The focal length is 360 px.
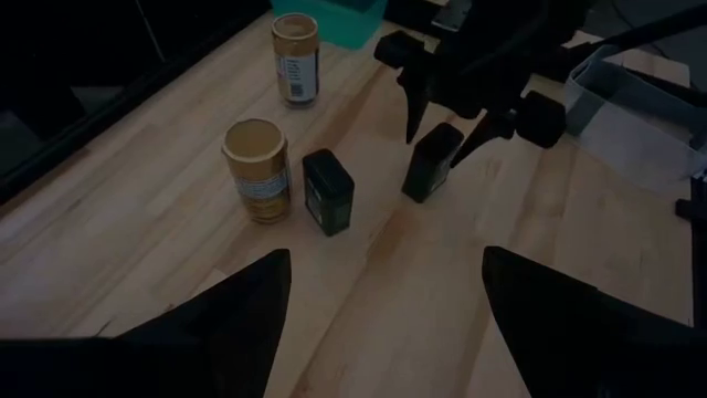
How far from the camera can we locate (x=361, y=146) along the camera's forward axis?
48.7 centimetres

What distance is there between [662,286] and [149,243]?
1.886 feet

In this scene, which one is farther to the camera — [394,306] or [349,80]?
[349,80]

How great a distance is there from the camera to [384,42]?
0.333m

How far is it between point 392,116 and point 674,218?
15.37 inches

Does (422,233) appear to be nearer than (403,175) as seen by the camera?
Yes

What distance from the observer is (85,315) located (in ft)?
1.128

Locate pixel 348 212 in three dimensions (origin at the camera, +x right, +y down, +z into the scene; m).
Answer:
(-0.008, 0.012, 0.388)

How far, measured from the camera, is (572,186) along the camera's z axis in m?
0.472

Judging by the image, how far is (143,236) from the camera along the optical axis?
0.394 meters

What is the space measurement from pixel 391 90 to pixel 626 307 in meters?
0.526

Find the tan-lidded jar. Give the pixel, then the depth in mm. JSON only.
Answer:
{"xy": [256, 169], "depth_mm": 326}

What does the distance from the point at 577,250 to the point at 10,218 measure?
0.648m

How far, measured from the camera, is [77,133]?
450mm

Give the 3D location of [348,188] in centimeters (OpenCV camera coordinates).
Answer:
(-0.7, -1.3, 34.9)

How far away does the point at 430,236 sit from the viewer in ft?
1.366

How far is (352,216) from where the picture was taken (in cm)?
42.5

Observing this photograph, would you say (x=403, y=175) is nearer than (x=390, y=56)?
No
